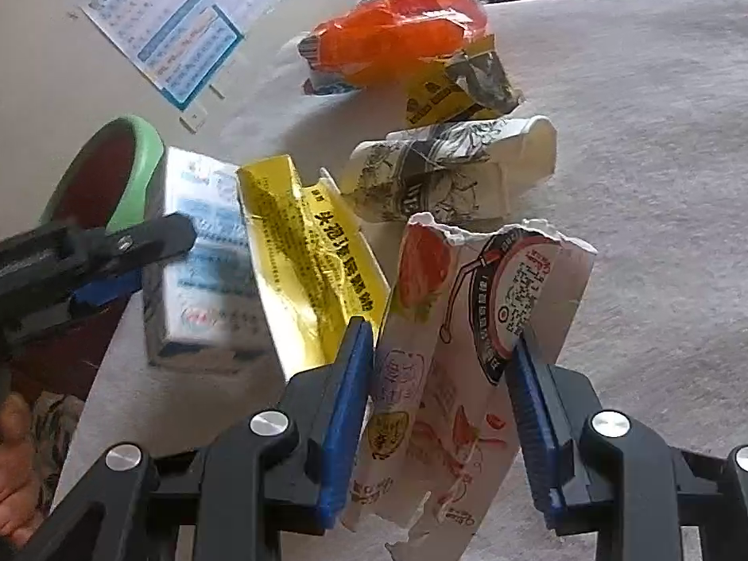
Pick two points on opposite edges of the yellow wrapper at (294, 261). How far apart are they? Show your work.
Actual span ≈ 4.7 cm
Edges: (255, 274), (365, 239)
Apparent span = √((365 − 255)² + (274 − 239)²) = 115 px
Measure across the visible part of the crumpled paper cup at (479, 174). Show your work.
Actual span ≈ 9.7 cm
Edges: (344, 194), (555, 164)
Apparent span = √((555 − 344)² + (194 − 164)²) = 213 px
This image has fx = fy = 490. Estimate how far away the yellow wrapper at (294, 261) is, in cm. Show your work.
Distance from the camera = focal length × actual span ÷ apparent span = 490 × 4.7 ÷ 115 = 20.0 cm
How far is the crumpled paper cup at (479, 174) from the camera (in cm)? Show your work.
Distance from the camera = focal length × actual span ÷ apparent span = 490 × 9.7 ÷ 213 = 22.3 cm
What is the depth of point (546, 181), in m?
0.224
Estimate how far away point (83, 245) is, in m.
0.141
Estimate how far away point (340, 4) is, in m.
2.033
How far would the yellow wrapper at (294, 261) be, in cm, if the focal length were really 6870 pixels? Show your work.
Distance from the camera = focal length × actual span ÷ apparent span = 6870 × 4.7 ÷ 115 = 280.8 cm
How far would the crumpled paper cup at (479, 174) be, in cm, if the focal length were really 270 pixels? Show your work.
Distance from the camera = focal length × actual span ÷ apparent span = 270 × 9.7 ÷ 213 = 12.3 cm
